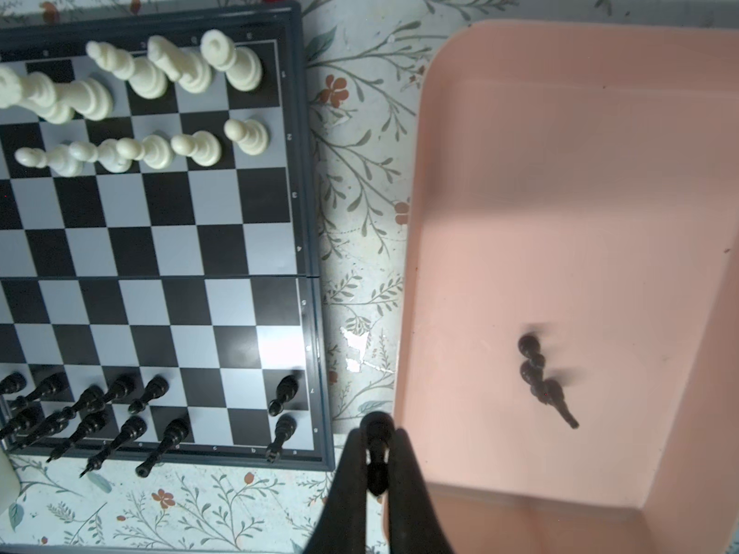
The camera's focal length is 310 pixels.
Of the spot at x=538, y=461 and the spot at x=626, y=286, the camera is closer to the spot at x=626, y=286.
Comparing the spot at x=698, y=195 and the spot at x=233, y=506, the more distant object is the spot at x=233, y=506.
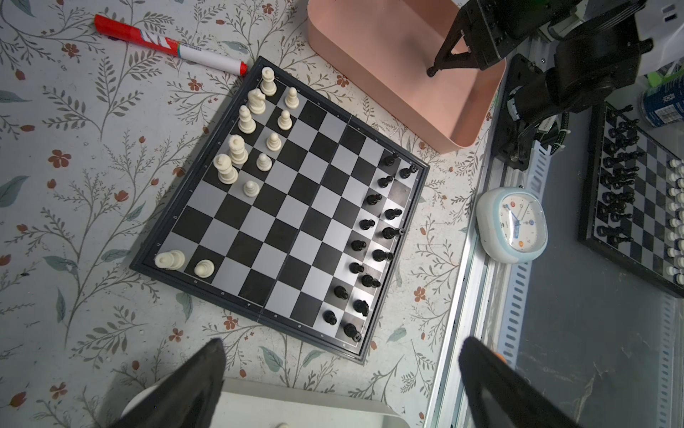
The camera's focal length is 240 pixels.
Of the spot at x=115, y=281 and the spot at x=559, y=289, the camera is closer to the spot at x=115, y=281.
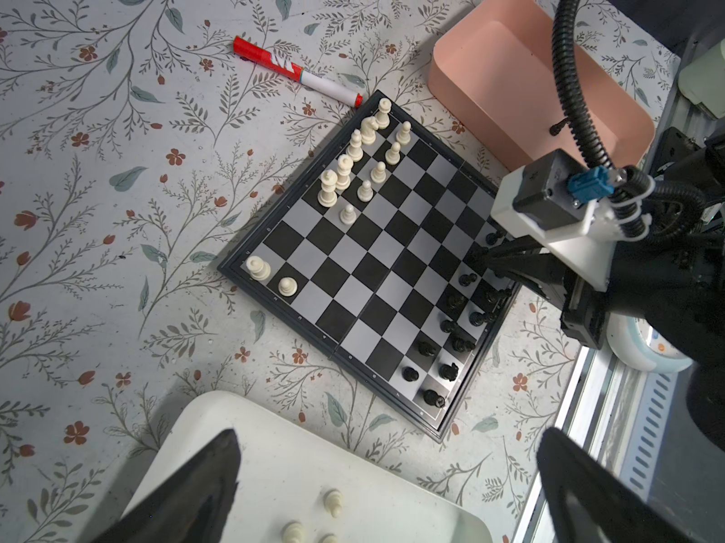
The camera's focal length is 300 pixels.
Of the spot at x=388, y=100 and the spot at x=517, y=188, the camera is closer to the spot at x=517, y=188.
